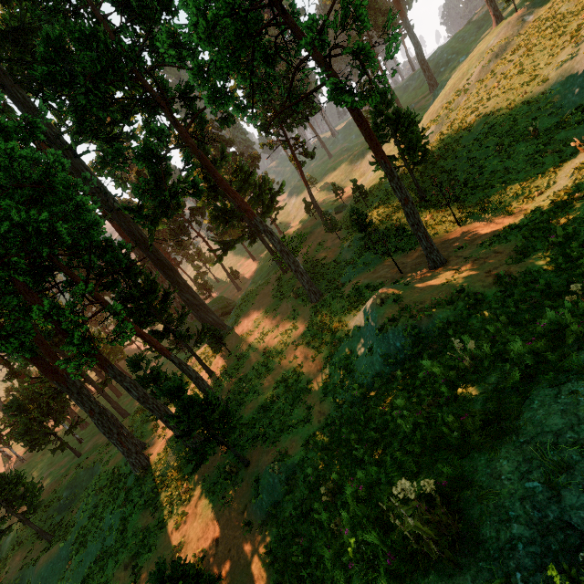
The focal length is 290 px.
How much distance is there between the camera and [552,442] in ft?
9.78

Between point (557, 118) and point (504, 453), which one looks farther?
point (557, 118)

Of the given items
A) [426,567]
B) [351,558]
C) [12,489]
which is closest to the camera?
[426,567]

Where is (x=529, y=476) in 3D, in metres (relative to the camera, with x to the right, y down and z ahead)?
(2.29, 1.78, 2.81)

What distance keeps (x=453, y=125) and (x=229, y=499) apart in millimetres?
32322

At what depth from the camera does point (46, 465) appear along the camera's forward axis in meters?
34.9

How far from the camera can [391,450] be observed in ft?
19.9

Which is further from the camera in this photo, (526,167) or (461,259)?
(526,167)

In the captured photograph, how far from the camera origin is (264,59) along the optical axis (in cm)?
1448

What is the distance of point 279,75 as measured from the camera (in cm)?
2894

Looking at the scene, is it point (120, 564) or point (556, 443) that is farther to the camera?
point (120, 564)

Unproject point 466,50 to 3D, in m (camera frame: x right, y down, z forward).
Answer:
(29.77, -41.12, 49.75)

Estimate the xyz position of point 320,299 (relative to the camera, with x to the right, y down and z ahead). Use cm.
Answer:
(251, 68, 2545)

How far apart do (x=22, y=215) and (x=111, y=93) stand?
18.9 meters

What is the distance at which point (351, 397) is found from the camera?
13.1 meters

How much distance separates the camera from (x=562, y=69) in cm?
1745

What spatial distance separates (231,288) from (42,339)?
120 feet

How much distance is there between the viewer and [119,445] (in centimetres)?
1828

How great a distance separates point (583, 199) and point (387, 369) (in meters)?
9.94

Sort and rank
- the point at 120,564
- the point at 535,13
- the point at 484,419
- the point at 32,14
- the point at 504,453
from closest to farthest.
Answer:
the point at 504,453
the point at 484,419
the point at 120,564
the point at 32,14
the point at 535,13

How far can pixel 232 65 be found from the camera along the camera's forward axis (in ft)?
40.8

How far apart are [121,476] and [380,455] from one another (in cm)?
2255

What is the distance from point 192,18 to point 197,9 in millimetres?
347
